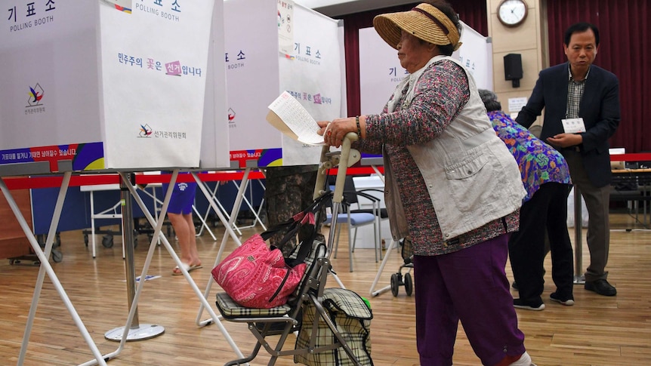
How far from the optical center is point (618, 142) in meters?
9.23

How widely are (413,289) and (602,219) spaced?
4.28 feet

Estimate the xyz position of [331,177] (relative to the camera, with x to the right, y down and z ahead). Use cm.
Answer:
(8, -7, 731)

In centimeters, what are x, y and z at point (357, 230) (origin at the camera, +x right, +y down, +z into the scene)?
(36, 53, 635)

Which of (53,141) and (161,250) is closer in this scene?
(53,141)

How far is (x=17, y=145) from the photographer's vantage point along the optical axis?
7.06 ft

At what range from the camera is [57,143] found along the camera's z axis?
204 cm

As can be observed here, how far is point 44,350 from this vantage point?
2855 millimetres

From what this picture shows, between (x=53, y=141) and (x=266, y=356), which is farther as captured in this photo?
(x=266, y=356)

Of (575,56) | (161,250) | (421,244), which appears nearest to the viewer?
(421,244)

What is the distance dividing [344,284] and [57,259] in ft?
11.4

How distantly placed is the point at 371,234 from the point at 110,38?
180 inches

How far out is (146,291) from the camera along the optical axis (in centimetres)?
424

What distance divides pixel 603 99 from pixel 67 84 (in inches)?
118

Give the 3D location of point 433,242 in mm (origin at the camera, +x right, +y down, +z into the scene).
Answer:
(321, 178, 1688)

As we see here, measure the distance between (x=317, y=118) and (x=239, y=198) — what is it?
1.98ft

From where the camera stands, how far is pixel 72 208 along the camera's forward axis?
6688 millimetres

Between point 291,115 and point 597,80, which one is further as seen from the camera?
point 597,80

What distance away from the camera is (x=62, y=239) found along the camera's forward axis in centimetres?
834

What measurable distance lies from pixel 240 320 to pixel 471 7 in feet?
32.0

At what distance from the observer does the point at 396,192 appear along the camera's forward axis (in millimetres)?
1806

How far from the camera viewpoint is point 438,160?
1.64 meters

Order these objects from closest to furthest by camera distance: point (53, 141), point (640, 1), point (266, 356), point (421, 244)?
point (421, 244) → point (53, 141) → point (266, 356) → point (640, 1)
